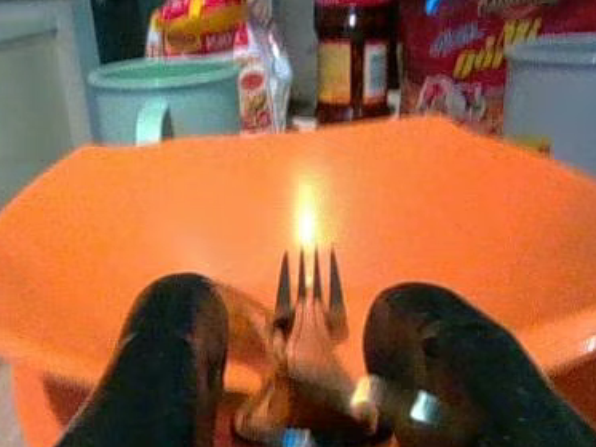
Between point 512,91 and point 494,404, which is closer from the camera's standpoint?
point 494,404

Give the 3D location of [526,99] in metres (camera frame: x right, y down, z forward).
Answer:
(0.113, -0.061, 0.333)

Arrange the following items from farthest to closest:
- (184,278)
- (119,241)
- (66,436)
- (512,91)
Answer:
(512,91) > (119,241) > (184,278) > (66,436)

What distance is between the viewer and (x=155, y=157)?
249 millimetres

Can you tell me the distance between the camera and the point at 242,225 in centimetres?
24.6

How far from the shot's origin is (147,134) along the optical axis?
0.952ft

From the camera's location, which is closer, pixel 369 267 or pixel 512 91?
pixel 369 267

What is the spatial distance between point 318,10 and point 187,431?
1.545 ft

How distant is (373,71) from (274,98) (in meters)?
0.082

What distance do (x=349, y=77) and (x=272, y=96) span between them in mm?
68

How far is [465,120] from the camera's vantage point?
434 millimetres

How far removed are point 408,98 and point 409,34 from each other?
0.041 m

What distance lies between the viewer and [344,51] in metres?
0.485

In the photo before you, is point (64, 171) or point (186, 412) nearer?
point (186, 412)

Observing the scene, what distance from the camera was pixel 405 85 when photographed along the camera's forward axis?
44.9cm

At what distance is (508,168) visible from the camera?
222 mm

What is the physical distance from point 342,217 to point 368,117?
0.263 meters

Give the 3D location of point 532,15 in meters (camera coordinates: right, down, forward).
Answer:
(0.142, -0.126, 0.410)

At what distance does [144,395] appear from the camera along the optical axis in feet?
0.210

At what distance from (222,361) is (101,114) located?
0.269m

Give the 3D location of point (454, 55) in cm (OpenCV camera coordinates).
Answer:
(9.9, -10.7, 42.5)

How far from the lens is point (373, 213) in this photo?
0.804ft

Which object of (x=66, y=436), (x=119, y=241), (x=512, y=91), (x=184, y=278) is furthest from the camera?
(x=512, y=91)
